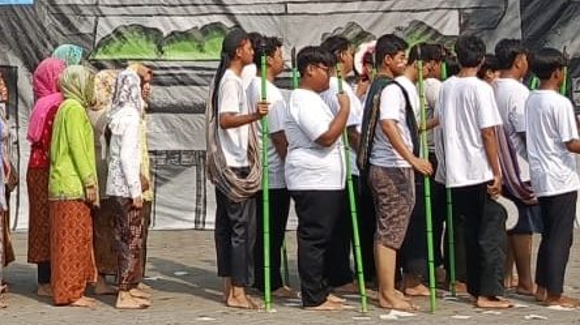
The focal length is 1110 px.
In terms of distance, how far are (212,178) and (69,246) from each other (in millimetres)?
986

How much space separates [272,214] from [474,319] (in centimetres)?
156

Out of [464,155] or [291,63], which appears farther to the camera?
[291,63]

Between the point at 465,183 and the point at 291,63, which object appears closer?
the point at 465,183

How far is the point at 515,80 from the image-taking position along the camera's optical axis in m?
7.20

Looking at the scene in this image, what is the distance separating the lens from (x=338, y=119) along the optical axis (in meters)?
6.49

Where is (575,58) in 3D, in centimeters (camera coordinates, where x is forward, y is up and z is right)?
(1141, 107, 292)

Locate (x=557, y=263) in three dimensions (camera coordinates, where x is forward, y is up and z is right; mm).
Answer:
(6715, -595, 1590)

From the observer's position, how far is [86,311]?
267 inches

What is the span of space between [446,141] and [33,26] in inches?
232

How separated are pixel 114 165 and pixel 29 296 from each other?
1.29 metres

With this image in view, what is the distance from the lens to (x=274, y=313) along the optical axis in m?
6.62

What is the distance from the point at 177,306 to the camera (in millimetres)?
6997

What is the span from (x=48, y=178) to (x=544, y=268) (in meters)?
3.14

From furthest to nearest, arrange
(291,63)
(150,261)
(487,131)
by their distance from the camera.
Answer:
(291,63), (150,261), (487,131)

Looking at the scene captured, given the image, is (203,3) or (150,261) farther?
(203,3)

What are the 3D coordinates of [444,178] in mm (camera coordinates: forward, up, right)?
(7035, -96, 972)

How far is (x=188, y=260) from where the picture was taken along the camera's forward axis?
9324 millimetres

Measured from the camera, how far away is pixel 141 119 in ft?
22.8

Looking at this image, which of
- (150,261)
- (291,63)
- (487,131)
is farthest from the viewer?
(291,63)

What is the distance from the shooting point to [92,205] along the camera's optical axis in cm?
699

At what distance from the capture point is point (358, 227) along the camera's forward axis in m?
7.14

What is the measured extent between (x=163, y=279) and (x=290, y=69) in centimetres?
382
